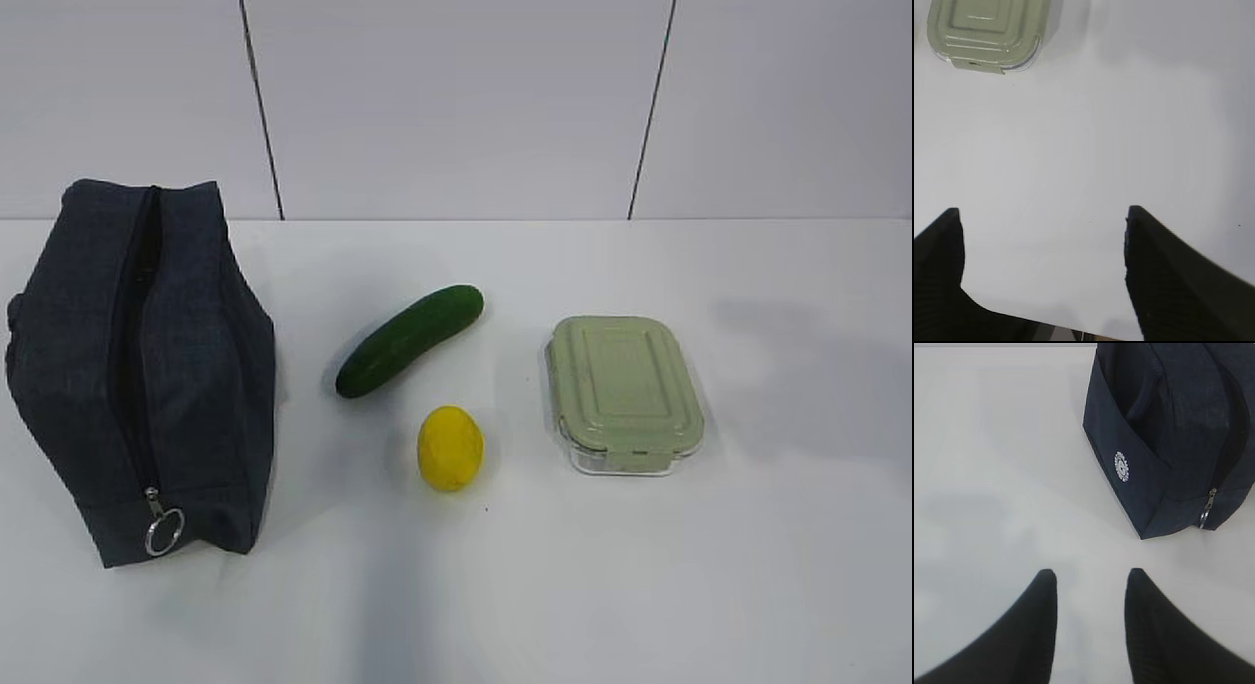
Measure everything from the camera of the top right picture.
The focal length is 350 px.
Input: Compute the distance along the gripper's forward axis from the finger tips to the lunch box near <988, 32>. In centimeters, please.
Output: About 21.6 centimeters, forward only.
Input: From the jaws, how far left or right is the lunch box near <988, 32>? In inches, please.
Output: Best guess: 1.6 inches to the left.
